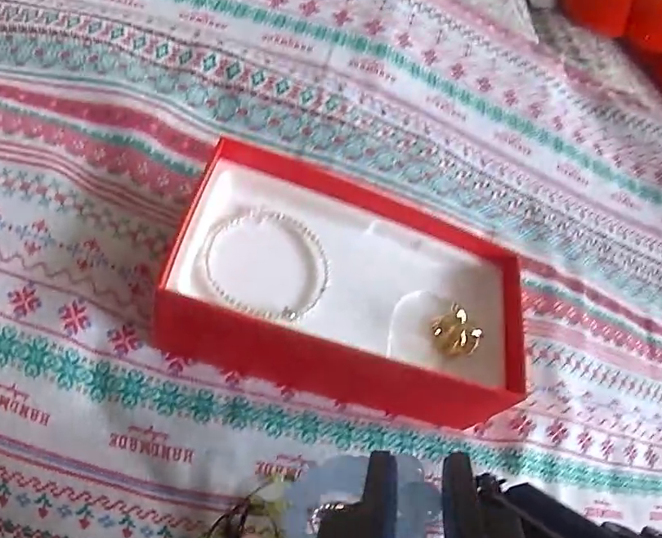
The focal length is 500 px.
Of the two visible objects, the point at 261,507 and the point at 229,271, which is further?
the point at 229,271

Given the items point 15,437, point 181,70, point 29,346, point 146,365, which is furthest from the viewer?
point 181,70

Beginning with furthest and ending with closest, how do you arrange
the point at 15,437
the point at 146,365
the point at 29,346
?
1. the point at 146,365
2. the point at 29,346
3. the point at 15,437

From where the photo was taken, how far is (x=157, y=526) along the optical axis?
19.0cm

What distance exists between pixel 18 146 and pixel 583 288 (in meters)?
0.404

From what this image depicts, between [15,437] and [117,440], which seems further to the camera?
[117,440]

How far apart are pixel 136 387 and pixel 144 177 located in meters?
0.120

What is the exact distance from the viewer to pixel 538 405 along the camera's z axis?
11.47 inches

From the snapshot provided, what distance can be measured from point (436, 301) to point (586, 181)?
0.275 m

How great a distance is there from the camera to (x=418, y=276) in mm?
271

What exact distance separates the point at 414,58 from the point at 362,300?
0.848 ft

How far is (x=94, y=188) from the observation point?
0.256 meters

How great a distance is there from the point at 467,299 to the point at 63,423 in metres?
0.218

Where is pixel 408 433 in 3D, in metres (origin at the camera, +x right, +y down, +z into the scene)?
(0.039, 0.086, 0.251)

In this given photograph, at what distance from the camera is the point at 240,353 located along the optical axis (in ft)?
0.740

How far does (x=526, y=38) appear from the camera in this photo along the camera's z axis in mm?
490

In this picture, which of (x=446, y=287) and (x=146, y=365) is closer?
(x=146, y=365)

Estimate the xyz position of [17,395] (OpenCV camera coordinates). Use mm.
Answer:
(-144, 49, 191)

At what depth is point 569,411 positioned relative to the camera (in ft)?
0.967

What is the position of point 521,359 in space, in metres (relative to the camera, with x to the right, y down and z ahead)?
(0.097, 0.045, 0.240)

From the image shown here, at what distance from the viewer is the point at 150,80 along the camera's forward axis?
0.294 meters

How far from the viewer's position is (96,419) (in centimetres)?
20.7

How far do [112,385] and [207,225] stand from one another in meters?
0.087
